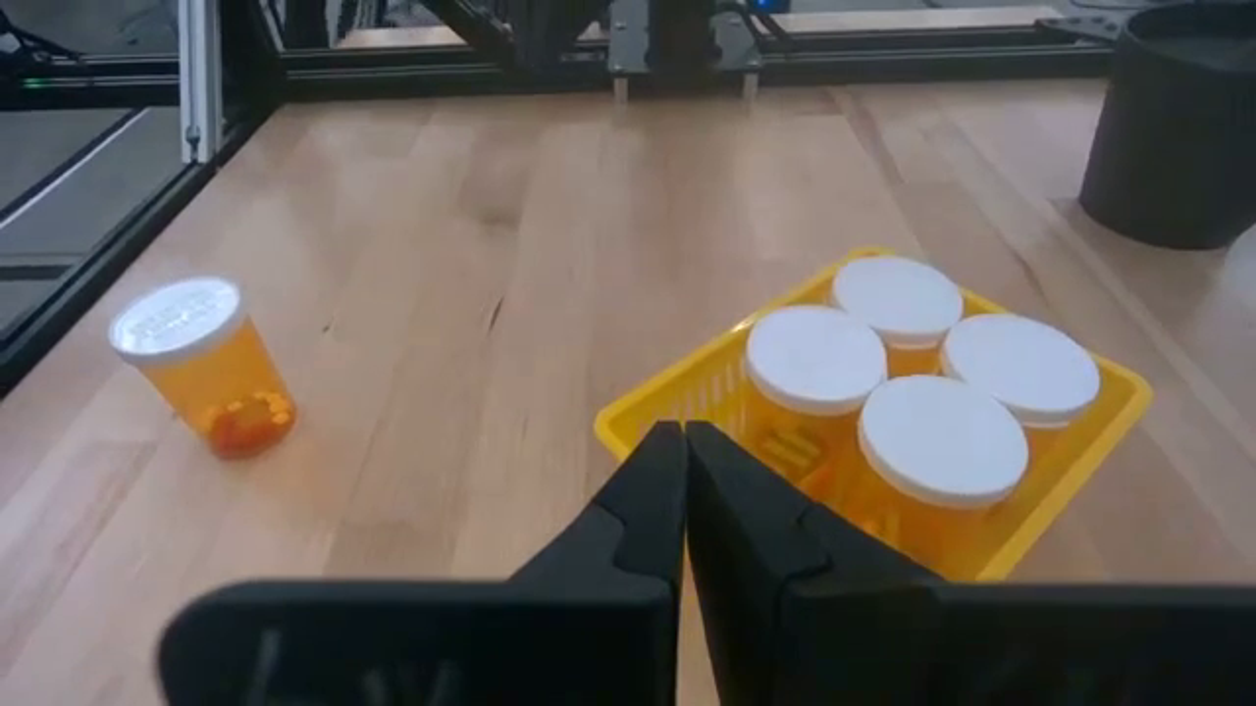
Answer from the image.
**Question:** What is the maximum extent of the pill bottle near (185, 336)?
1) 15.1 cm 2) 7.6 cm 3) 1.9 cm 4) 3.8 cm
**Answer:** 2)

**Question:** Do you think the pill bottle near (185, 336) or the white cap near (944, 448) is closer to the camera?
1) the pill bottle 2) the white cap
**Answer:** 2)

